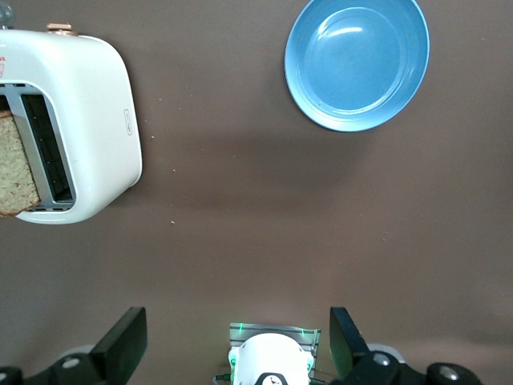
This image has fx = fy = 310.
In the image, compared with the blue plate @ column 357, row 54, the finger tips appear lower.
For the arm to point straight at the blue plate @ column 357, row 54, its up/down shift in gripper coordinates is 9.5 inches up.
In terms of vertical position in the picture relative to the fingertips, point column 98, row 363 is further down.
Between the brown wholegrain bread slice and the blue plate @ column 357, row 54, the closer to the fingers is the brown wholegrain bread slice.
